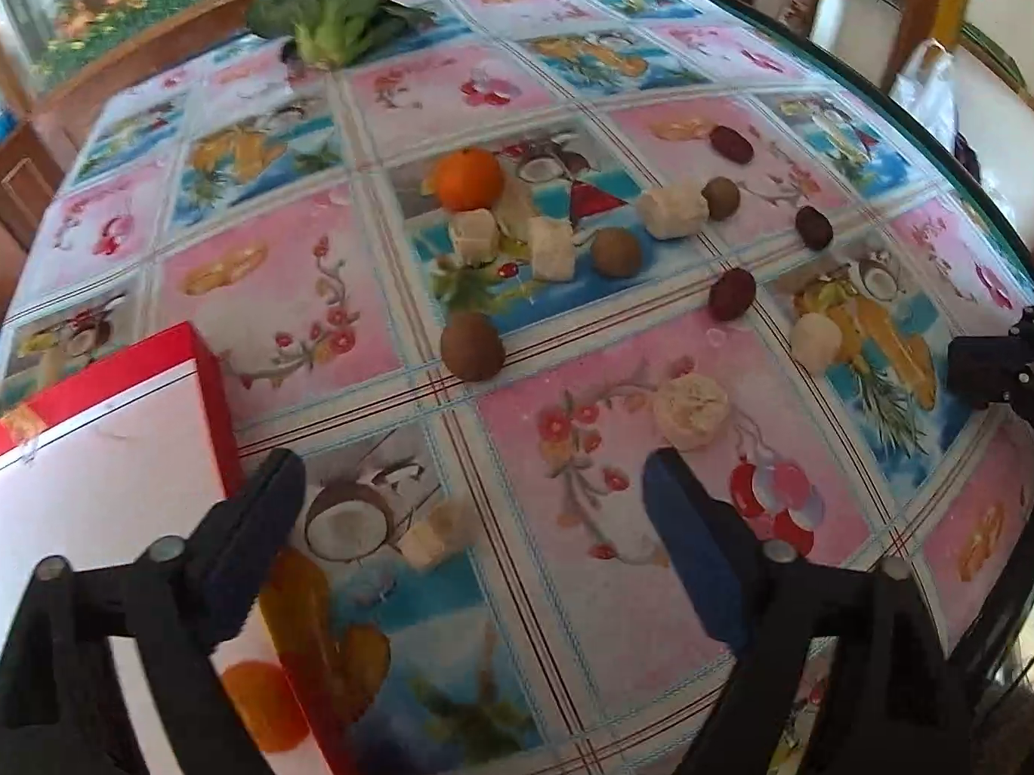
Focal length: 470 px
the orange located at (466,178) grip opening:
0.033 m.
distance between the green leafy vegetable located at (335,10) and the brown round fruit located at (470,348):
0.325 m.
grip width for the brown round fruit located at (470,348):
0.023 m.
